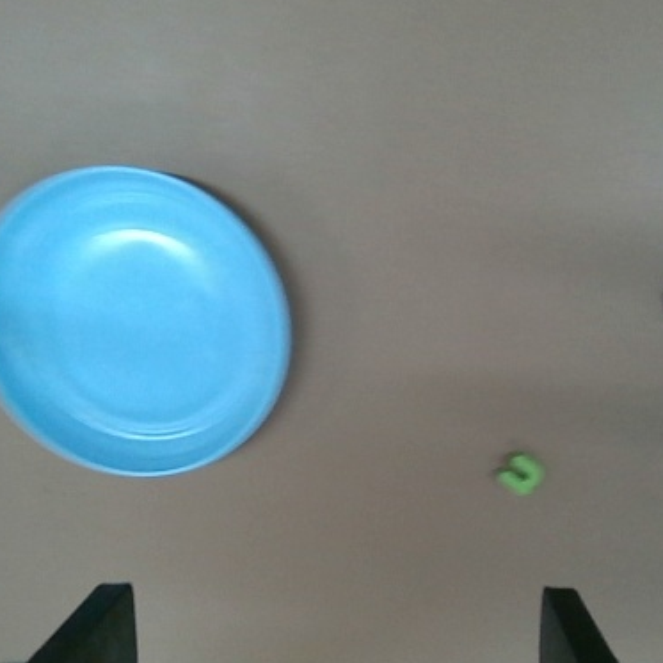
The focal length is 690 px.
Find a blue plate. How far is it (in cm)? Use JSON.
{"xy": [132, 335], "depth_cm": 45.5}
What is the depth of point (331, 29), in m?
0.404
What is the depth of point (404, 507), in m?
0.489
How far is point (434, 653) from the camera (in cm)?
52.3
